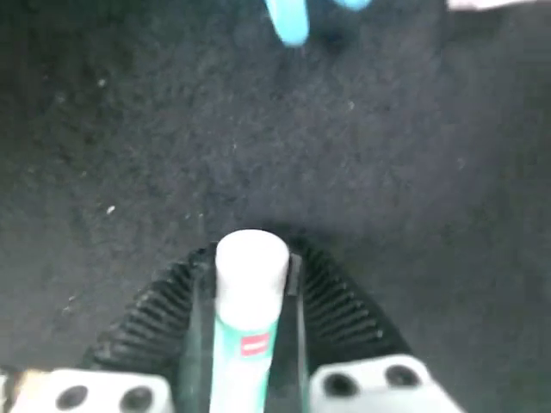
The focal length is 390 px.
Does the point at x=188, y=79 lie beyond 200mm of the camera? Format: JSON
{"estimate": false}
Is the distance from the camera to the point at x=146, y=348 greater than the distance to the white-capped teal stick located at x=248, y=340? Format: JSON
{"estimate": false}
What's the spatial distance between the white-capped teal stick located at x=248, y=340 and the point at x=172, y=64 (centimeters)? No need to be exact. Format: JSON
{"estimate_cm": 9}
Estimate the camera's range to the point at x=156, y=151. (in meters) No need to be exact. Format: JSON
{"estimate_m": 0.13}
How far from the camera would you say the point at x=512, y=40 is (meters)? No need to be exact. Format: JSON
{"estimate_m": 0.11}
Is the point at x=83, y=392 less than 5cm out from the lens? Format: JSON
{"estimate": false}
